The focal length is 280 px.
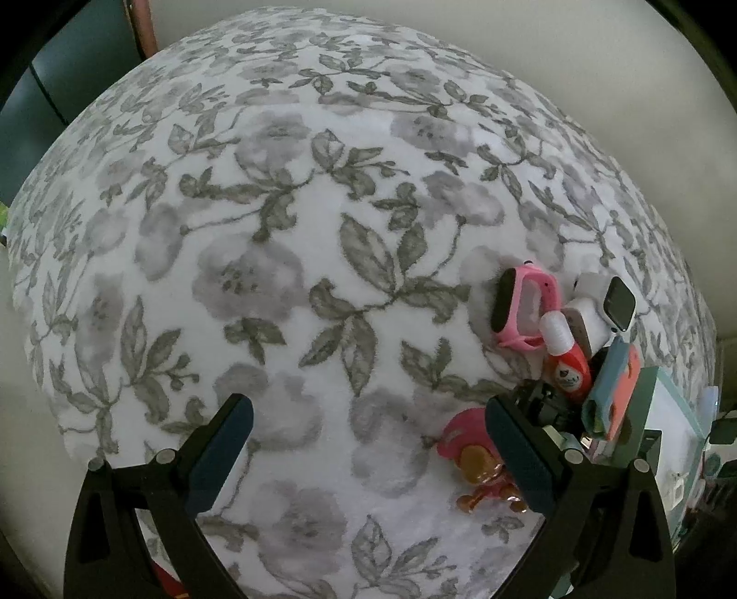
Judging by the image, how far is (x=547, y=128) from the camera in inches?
9.38

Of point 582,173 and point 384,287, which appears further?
point 582,173

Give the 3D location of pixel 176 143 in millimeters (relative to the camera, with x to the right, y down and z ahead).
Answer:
(-171, -156, 175)

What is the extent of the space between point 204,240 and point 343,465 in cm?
16.1

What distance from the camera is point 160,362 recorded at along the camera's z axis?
13.7 cm

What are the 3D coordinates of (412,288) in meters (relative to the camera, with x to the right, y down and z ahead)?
(0.027, -0.017, 0.166)

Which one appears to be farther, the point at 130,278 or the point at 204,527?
the point at 130,278

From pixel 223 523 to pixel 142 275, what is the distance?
0.168m

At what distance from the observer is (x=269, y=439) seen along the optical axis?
137 mm

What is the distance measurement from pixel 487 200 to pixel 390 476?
0.661 feet

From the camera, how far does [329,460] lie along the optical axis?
0.138m

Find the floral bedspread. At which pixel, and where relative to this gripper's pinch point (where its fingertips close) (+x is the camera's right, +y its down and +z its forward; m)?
(277, 277), offset (-0.052, -0.058, 0.028)

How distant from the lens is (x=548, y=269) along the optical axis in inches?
7.23

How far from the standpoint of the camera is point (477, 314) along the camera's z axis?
167mm

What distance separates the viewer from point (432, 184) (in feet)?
0.614

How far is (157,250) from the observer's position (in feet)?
0.500

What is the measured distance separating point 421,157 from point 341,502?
0.792ft

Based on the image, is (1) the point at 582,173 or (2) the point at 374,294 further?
(1) the point at 582,173
